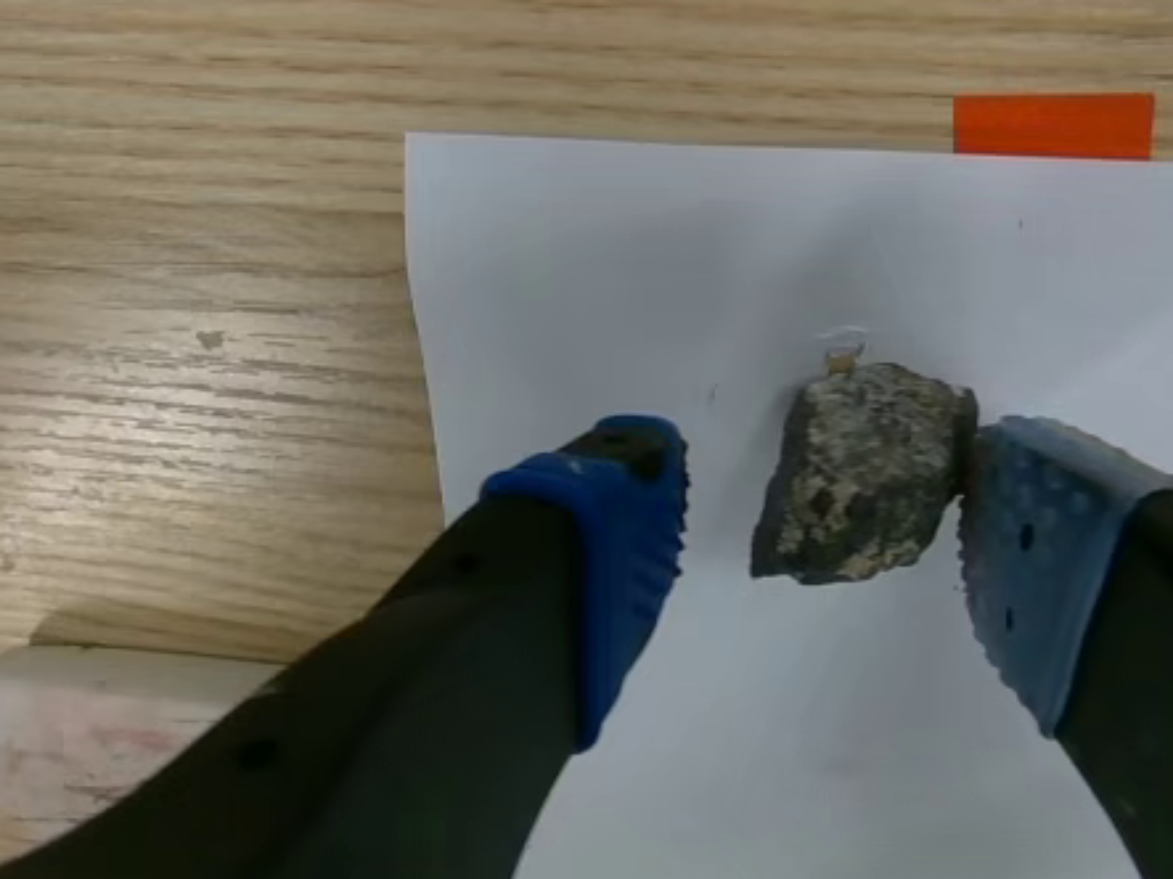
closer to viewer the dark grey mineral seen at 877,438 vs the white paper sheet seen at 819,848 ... the dark grey mineral
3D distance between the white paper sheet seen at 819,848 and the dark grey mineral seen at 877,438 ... 7.5 centimetres
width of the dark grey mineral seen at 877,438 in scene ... 2.0 centimetres
